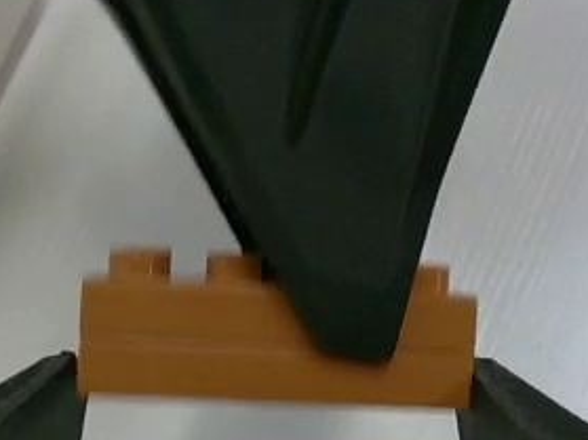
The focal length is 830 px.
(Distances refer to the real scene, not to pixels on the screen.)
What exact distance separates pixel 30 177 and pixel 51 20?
0.07m

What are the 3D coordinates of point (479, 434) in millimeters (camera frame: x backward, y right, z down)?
(-132, 30, 35)

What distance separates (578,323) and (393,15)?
22.8 cm

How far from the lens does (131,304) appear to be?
0.13 m

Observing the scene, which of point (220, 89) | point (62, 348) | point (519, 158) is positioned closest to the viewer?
point (220, 89)

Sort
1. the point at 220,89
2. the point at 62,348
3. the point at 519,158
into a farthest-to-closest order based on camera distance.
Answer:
the point at 519,158
the point at 62,348
the point at 220,89

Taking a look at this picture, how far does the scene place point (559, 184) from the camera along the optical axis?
33.3 cm

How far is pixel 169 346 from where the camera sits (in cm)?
12.7

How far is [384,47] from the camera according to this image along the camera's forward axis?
0.12 meters

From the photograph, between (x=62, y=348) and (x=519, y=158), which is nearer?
(x=62, y=348)

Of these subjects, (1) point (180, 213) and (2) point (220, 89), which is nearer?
(2) point (220, 89)

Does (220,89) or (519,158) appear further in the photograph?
(519,158)

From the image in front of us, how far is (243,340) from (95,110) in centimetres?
23.1

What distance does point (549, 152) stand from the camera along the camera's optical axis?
337mm

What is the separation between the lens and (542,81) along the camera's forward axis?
1.131 feet

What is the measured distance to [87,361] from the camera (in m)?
0.13

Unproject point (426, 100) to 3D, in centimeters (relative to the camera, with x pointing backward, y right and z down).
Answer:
(-12.4, 2.0, -1.8)

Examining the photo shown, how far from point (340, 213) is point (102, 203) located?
0.726 ft

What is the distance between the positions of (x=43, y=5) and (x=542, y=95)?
0.21m

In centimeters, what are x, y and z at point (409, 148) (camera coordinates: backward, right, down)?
(-12.4, 1.7, -1.1)

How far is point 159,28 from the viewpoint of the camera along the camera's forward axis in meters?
0.12

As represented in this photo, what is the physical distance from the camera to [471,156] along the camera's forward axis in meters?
0.34

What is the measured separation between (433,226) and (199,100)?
0.22 meters
